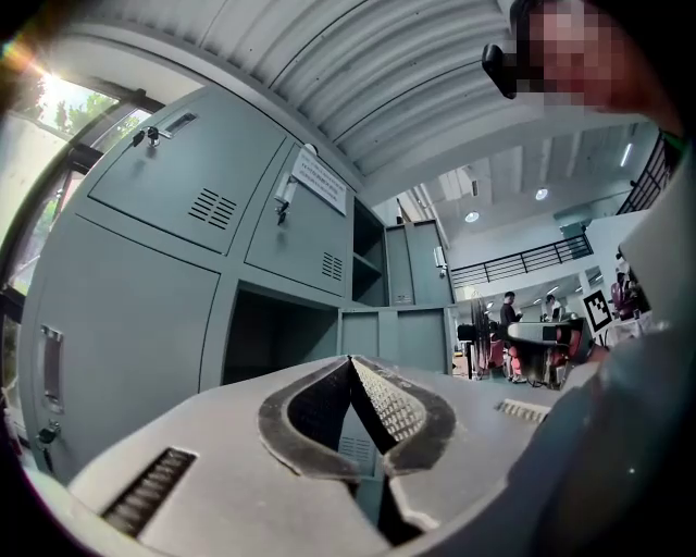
From the camera's viewpoint, the closer of the surface at (462, 296) and the surface at (228, 172) is the surface at (228, 172).
Along the camera's viewing axis, the surface at (454, 182) is 12.6 ft out.
Looking at the surface at (462, 311) and the surface at (313, 200), what sits nearer the lens is the surface at (313, 200).
The surface at (462, 289) appears at a camera distance of 17.6 ft.
